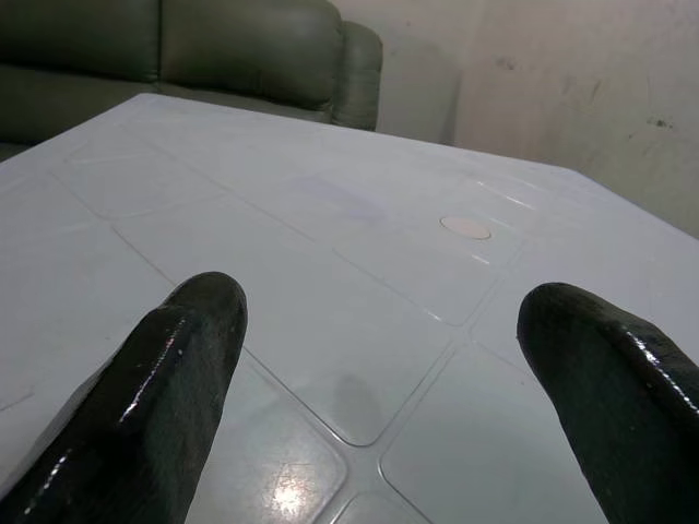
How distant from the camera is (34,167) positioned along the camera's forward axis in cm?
33.9

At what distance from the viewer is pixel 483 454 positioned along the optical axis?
17.6cm

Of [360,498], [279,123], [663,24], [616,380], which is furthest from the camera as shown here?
[663,24]

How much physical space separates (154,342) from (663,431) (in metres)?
0.075

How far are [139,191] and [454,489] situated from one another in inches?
11.95

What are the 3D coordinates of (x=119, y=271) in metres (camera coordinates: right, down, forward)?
(-0.128, 0.006, 0.239)

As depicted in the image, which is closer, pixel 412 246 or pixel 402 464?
pixel 402 464

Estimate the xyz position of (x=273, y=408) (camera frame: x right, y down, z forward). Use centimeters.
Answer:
(-3.3, 5.9, 17.6)

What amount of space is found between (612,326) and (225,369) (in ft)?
0.234

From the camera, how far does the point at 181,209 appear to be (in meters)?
0.328

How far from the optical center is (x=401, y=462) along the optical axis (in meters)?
0.166

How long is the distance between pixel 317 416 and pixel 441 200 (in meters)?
0.356

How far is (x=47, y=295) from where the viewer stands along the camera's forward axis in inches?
8.19

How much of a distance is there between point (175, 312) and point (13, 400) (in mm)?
124

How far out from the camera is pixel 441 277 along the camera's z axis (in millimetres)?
315

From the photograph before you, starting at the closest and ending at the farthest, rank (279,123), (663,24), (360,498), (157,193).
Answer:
1. (360,498)
2. (157,193)
3. (279,123)
4. (663,24)

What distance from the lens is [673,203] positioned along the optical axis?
2.828 ft

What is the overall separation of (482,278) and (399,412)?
0.165m

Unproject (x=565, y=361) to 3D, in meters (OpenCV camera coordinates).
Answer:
(0.041, 0.020, 0.087)

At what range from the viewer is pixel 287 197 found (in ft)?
1.304

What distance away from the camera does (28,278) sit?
216mm

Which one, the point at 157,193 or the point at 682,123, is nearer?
the point at 157,193

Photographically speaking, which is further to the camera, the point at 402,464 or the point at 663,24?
the point at 663,24
